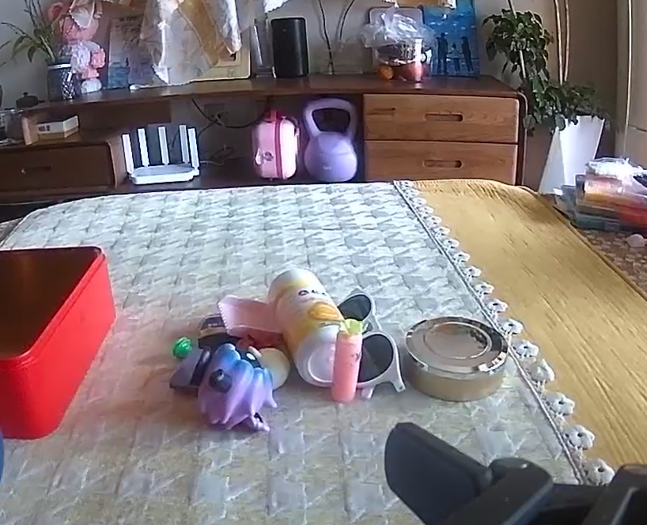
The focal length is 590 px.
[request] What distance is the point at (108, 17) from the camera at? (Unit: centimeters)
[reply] roughly 195.4 cm
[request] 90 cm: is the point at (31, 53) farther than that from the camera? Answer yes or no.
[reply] yes
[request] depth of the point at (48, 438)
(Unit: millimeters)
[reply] roughly 339 mm
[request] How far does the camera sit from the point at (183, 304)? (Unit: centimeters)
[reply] roughly 51.3 cm
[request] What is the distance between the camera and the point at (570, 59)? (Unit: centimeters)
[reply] roughly 181.1 cm
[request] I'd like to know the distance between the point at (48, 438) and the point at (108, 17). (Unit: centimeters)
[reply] roughly 200.7 cm
